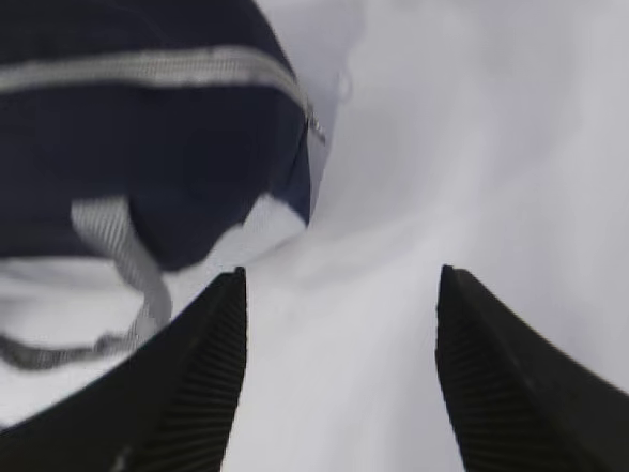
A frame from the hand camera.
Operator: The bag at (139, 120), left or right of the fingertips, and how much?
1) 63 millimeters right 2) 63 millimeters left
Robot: 2
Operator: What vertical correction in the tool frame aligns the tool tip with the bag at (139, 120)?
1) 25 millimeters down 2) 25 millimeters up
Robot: 2
